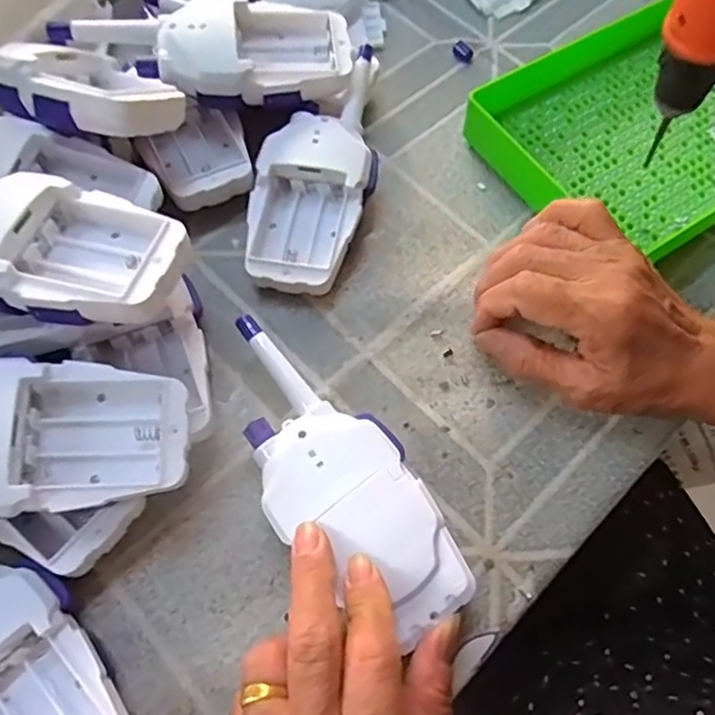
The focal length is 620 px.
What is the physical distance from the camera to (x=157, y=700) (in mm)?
264

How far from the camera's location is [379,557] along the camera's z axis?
0.261 meters

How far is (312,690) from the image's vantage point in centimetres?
21.3

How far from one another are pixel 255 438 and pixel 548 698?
0.618 feet

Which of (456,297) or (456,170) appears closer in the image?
(456,297)

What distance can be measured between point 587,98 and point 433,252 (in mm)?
159

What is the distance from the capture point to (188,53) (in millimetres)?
330

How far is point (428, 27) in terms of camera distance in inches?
17.47

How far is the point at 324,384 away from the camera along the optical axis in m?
0.329

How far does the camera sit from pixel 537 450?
0.317 metres

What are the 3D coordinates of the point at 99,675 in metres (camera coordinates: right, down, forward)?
(-0.103, 0.126, 0.245)

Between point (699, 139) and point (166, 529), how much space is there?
394 mm

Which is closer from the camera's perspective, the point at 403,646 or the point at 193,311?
the point at 403,646

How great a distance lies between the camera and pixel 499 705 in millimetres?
315

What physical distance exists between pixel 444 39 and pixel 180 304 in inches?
11.04

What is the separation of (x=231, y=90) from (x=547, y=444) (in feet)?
0.845

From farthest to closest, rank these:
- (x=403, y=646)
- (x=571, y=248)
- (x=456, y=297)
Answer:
1. (x=456, y=297)
2. (x=571, y=248)
3. (x=403, y=646)

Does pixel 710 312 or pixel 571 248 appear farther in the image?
pixel 710 312

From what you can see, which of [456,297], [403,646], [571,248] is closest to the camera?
[403,646]

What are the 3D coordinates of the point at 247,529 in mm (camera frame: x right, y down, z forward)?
(-53, 82, 295)

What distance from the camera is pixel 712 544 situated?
0.413 metres

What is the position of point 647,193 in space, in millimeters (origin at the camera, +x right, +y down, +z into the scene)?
(177, -100, 377)

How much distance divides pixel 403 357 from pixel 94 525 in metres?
0.172
